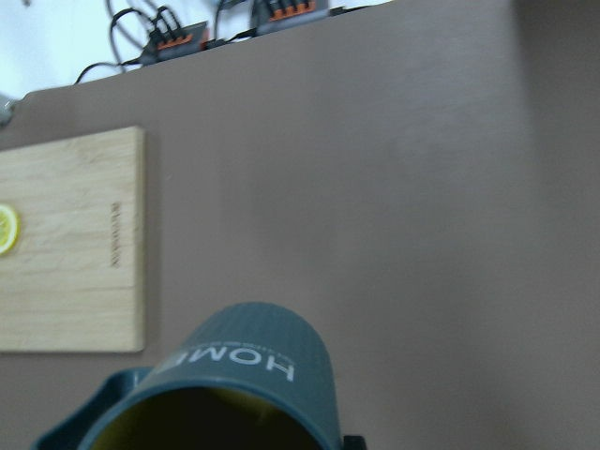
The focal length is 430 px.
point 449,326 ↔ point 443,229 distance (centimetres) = 8.2
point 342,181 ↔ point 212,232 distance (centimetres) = 14.3
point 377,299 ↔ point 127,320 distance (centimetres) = 25.2
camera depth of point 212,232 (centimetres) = 44.2
